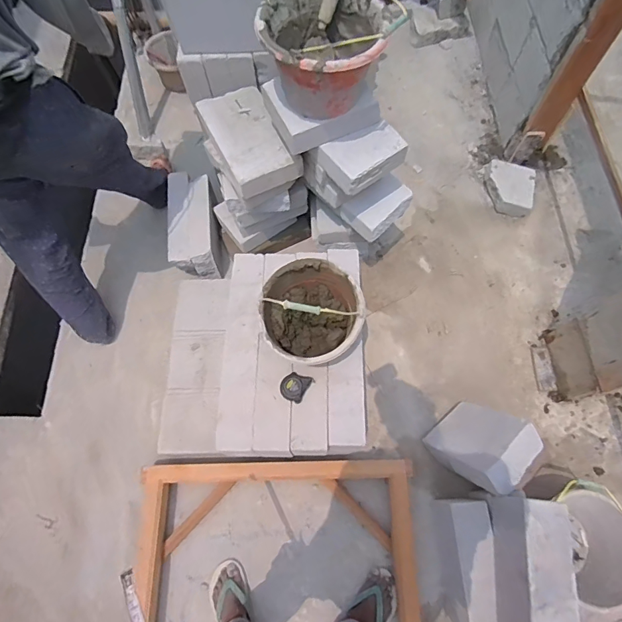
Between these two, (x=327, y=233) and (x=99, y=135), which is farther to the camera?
(x=327, y=233)

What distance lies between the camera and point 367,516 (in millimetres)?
1282

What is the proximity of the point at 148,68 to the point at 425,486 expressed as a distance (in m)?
1.960

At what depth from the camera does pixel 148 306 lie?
151.3cm

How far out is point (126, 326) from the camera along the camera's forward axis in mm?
1480

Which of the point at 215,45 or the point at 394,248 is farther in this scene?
the point at 394,248

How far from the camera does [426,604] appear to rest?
1.184 m

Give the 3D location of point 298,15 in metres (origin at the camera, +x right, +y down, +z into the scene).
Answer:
(-0.030, -0.680, 0.970)

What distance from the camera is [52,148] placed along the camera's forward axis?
962mm

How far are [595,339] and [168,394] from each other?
4.138 feet

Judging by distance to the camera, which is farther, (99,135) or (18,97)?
(99,135)

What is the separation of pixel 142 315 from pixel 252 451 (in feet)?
2.295

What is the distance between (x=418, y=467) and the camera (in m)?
1.339

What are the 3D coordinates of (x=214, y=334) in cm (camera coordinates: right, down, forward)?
(-32.2, 7.9, 140.6)

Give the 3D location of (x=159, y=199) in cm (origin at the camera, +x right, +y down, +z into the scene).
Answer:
(-55.0, -40.6, 153.2)

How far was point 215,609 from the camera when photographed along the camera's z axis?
1.185 meters

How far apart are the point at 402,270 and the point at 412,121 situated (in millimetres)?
666

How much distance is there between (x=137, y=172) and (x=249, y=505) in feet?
3.713

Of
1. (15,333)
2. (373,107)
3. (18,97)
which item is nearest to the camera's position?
(18,97)

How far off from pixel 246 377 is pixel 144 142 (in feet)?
3.774

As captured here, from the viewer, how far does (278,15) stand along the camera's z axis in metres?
0.941

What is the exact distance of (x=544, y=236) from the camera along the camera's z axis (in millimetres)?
1568

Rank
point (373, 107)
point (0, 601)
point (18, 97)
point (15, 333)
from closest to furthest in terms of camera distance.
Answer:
point (18, 97), point (373, 107), point (0, 601), point (15, 333)
